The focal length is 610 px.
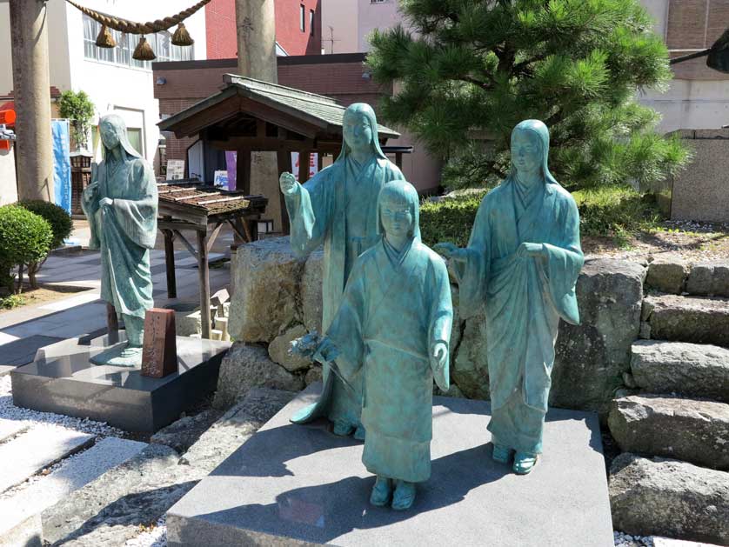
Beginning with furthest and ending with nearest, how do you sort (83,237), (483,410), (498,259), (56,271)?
(83,237) > (56,271) > (483,410) > (498,259)

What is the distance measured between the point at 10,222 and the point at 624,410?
908 centimetres

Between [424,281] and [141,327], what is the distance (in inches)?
149

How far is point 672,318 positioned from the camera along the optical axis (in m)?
4.53

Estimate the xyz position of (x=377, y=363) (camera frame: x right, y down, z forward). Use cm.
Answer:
(6, 44, 303)

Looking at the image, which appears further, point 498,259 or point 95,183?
point 95,183

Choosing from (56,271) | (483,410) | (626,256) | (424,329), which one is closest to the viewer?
(424,329)

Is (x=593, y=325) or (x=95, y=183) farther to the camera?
(x=95, y=183)

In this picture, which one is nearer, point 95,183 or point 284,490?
point 284,490

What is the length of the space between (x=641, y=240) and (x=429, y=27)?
3.02m

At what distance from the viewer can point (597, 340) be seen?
458cm

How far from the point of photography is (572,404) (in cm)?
467

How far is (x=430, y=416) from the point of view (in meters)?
3.08

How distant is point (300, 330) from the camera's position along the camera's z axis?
218 inches

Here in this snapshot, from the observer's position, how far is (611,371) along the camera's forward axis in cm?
458

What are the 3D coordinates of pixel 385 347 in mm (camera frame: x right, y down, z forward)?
(104, 362, 3006)

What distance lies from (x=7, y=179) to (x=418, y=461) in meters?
14.6

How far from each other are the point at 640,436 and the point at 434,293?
194cm

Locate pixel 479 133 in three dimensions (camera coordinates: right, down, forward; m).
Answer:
(1.18, -1.43, 6.27)

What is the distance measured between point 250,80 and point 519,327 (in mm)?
6375

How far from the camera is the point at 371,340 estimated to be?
10.0 feet

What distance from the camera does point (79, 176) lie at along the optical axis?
757 inches

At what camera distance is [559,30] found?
5.41 m
